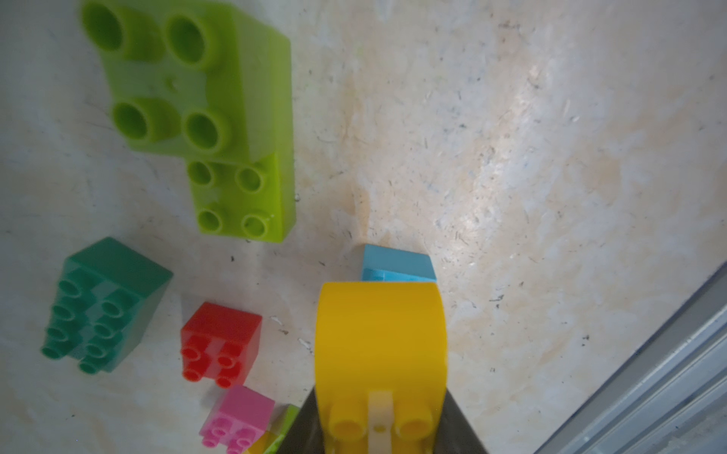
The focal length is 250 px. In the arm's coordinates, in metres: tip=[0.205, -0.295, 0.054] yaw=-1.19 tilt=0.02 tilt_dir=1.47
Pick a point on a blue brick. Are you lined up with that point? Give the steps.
Blue brick: at (397, 263)
Where the gripper would land: (373, 304)
Error right in the picture: about 0.010 m
Error up in the picture: about 0.030 m
Picture right, in the arm's axes = (cos(yaw), sin(yaw)) = (cos(-1.19), sin(-1.19)) = (0.372, -0.928)
Picture up, in the arm's axes = (-sin(yaw), cos(yaw)) = (0.928, 0.372)
Move = error right * picture right + error up * picture up = 0.010 * (0.372, -0.928) + 0.030 * (0.928, 0.372) = (0.032, 0.002) m
New position = tip + move = (0.205, -0.295) + (0.032, 0.002) = (0.237, -0.293) m
Length of the move = sqrt(0.032^2 + 0.002^2) = 0.032 m
Lined up (within 0.02 m)? 0.032 >= 0.02, so no
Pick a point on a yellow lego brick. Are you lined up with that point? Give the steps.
Yellow lego brick: at (380, 346)
Where the gripper would land: (373, 304)
Error right in the picture: about 0.002 m
Error up in the picture: about 0.037 m (measured parallel to the ground, though from here the point appears below the landing spot)
Picture right, in the arm's axes = (cos(yaw), sin(yaw)) = (cos(-1.19), sin(-1.19)) = (0.372, -0.928)
Picture up, in the arm's axes = (-sin(yaw), cos(yaw)) = (0.928, 0.372)
Move = error right * picture right + error up * picture up = 0.002 * (0.372, -0.928) + 0.037 * (0.928, 0.372) = (0.035, 0.012) m
New position = tip + move = (0.205, -0.295) + (0.035, 0.012) = (0.240, -0.283) m
Length of the move = sqrt(0.035^2 + 0.012^2) = 0.037 m
Lined up (within 0.02 m)? 0.037 >= 0.02, so no
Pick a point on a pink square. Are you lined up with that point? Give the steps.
Pink square: at (237, 417)
Where the gripper would land: (373, 304)
Error right in the picture: about -0.084 m
Error up in the picture: about -0.071 m
Picture right, in the arm's axes = (cos(yaw), sin(yaw)) = (cos(-1.19), sin(-1.19)) = (0.372, -0.928)
Picture up, in the arm's axes = (-sin(yaw), cos(yaw)) = (0.928, 0.372)
Move = error right * picture right + error up * picture up = -0.084 * (0.372, -0.928) + (-0.071) * (0.928, 0.372) = (-0.097, 0.052) m
New position = tip + move = (0.205, -0.295) + (-0.097, 0.052) = (0.108, -0.243) m
Length of the move = sqrt((-0.097)^2 + 0.052^2) = 0.110 m
Lined up (within 0.02 m)? 0.110 >= 0.02, so no
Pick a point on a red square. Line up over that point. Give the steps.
Red square: at (220, 338)
Where the gripper would land: (373, 304)
Error right in the picture: about -0.074 m
Error up in the picture: about -0.005 m
Picture right, in the arm's axes = (cos(yaw), sin(yaw)) = (cos(-1.19), sin(-1.19)) = (0.372, -0.928)
Picture up, in the arm's axes = (-sin(yaw), cos(yaw)) = (0.928, 0.372)
Move = error right * picture right + error up * picture up = -0.074 * (0.372, -0.928) + (-0.005) * (0.928, 0.372) = (-0.032, 0.067) m
New position = tip + move = (0.205, -0.295) + (-0.032, 0.067) = (0.173, -0.228) m
Length of the move = sqrt((-0.032)^2 + 0.067^2) = 0.074 m
Lined up to begin with (within 0.02 m)? 0.074 >= 0.02, so no
